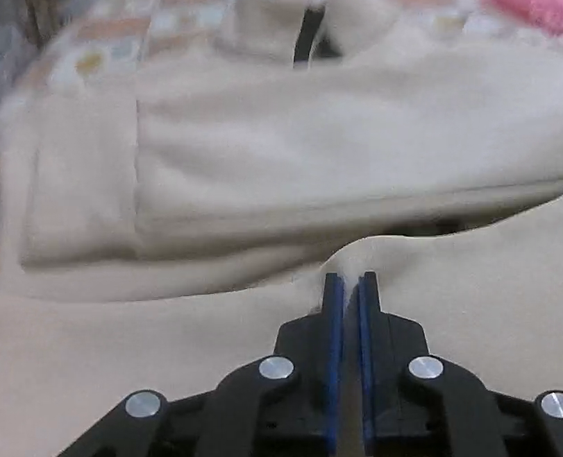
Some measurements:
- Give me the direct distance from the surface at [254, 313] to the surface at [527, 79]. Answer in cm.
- 27.1cm
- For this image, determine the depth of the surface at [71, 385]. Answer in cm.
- 13.8cm
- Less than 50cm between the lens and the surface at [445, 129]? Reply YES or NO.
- YES
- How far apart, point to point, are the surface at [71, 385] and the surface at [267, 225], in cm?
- 10.7cm
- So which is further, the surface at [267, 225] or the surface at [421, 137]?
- the surface at [421, 137]
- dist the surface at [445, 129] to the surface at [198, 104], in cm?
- 15.4cm
